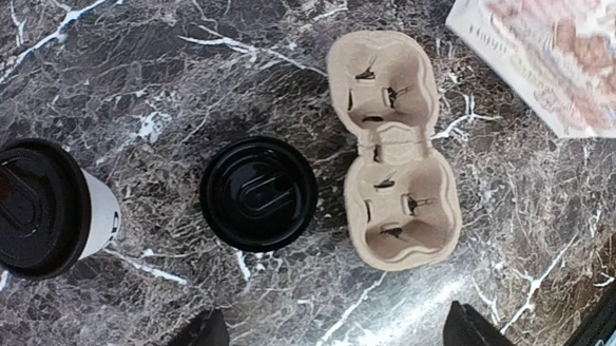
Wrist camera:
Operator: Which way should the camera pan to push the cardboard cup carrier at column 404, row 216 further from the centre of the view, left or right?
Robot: left
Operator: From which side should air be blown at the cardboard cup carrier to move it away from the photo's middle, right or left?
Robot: left
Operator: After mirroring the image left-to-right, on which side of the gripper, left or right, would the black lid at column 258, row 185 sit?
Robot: right
